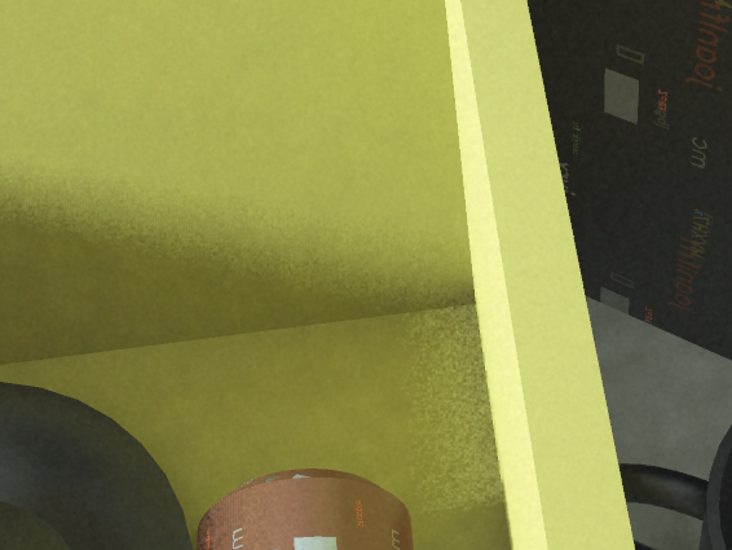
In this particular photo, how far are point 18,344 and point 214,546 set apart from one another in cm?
13.3

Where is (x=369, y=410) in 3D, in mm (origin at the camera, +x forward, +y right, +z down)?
(478, 1, 44)

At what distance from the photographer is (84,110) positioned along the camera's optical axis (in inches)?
16.11

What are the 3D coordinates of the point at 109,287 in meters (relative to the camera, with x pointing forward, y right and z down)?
(0.475, -0.082, 0.004)

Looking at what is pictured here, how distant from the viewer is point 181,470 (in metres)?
0.47

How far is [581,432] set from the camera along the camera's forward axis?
21.9 centimetres

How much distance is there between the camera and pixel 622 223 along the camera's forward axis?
1.488 feet

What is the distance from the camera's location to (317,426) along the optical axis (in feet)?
1.56

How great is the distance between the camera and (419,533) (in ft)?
1.48

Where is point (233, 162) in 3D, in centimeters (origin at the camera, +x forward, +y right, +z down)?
(43.1, -3.8, -3.3)

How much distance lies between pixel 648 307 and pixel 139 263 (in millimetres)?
164

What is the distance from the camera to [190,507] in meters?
0.47

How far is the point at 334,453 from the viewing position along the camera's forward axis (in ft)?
1.54

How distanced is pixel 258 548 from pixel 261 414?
0.10 m

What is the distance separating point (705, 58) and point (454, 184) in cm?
9.4

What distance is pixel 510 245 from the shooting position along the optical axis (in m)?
0.24

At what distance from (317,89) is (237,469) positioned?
13.1 cm

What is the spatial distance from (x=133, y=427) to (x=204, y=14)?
15.8cm
